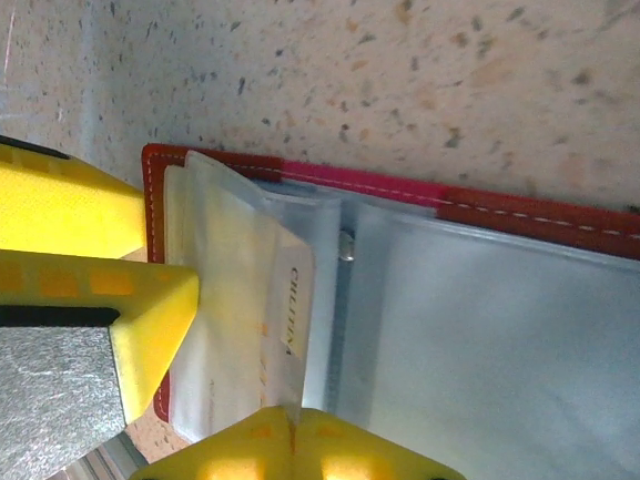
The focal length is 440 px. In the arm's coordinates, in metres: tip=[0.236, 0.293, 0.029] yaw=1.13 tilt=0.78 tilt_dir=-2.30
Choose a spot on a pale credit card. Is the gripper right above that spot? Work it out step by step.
Pale credit card: pixel (293, 322)
Where the gripper would land: (335, 404)
Gap right in the picture ≈ -0.003 m
Gap up in the picture ≈ 0.024 m
Picture right, in the arm's axes = (cos(yaw), sin(yaw)) = (cos(1.13), sin(1.13)) = (0.427, 0.904)
Picture up, in the arm's axes = (-sin(yaw), cos(yaw)) = (-0.904, 0.427)
Move = gap right × picture right + gap up × picture up = -0.003 × (0.427, 0.904) + 0.024 × (-0.904, 0.427) = (-0.023, 0.008) m
Goal = tip + move = (0.236, 0.293) + (-0.023, 0.008) = (0.213, 0.301) m
Distance to move = √((-0.023)² + 0.008²) = 0.024 m
Lined up (within 0.02 m)? 0.024 ≥ 0.02, so no
